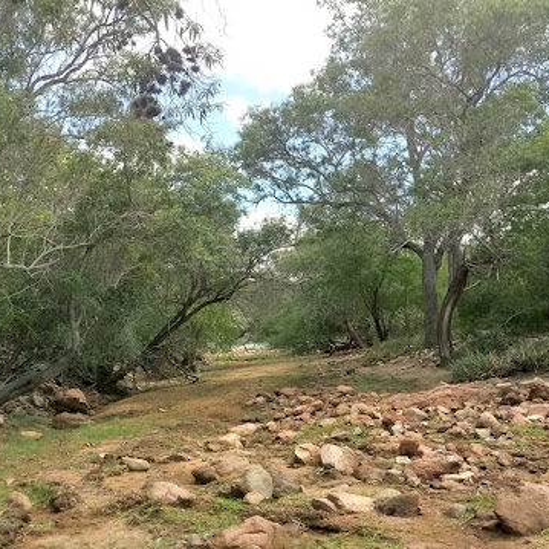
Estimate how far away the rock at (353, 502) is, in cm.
505.1
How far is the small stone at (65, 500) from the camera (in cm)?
559.8
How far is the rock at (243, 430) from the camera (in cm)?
991.4
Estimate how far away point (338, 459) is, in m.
6.496
